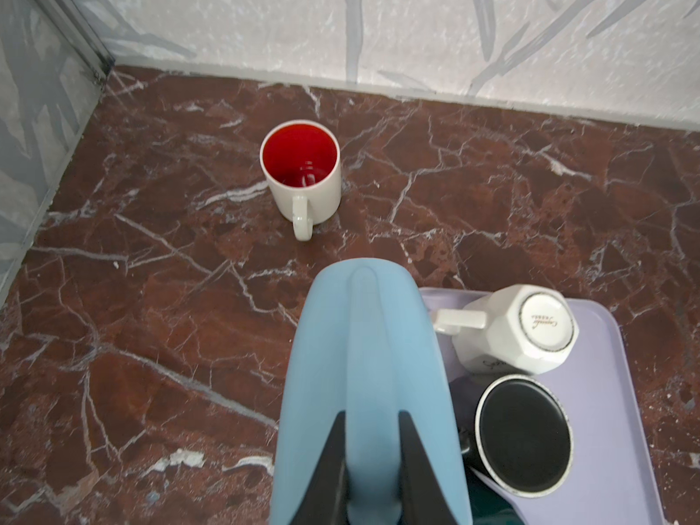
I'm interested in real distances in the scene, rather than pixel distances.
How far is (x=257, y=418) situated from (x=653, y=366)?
1.526 feet

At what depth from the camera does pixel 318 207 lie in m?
0.342

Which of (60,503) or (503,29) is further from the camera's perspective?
(503,29)

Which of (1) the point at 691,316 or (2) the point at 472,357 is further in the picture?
(1) the point at 691,316

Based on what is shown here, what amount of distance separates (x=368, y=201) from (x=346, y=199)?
2.9 cm

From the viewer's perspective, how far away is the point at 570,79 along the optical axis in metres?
0.448

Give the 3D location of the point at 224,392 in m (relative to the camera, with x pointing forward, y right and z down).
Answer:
(0.319, -0.128, 0.126)

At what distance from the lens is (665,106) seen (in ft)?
1.528

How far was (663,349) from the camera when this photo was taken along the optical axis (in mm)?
334

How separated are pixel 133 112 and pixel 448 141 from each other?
0.449m

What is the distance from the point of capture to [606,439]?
29.8 cm

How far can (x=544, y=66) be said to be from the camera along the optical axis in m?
0.435

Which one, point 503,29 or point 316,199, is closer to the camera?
point 316,199

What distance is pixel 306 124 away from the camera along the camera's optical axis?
33.6 centimetres

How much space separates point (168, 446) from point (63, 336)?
159mm

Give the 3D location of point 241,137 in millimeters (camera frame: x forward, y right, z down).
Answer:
(428, -150, -164)

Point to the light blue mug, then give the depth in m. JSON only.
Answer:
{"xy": [366, 363], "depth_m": 0.085}

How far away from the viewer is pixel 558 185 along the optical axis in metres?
0.411
